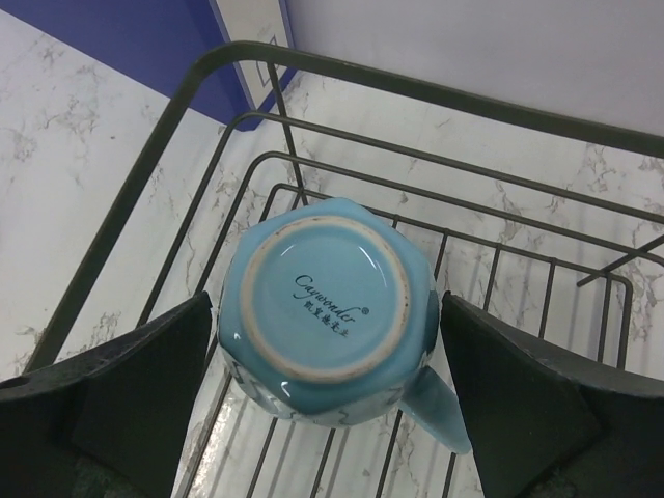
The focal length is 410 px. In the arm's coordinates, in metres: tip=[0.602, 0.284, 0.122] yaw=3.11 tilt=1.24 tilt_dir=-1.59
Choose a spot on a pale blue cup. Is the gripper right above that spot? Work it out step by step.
Pale blue cup: pixel (328, 308)
Where the gripper would land: (325, 306)
Gap right in the picture ≈ 0.002 m
Gap up in the picture ≈ -0.010 m
Picture right, in the arm's axes = (cos(yaw), sin(yaw)) = (cos(3.11), sin(3.11)) = (-1.000, 0.032)
Picture up, in the arm's axes = (-sin(yaw), cos(yaw)) = (-0.032, -1.000)
Move = gap right * picture right + gap up * picture up = 0.002 * (-1.000, 0.032) + (-0.010) * (-0.032, -1.000) = (-0.002, 0.010) m
Goal = tip + move = (0.602, 0.284) + (-0.002, 0.010) = (0.600, 0.294) m
Distance to move = sqrt((-0.002)^2 + 0.010^2) = 0.010 m
Lined up (within 0.02 m)? 0.010 < 0.02, so yes
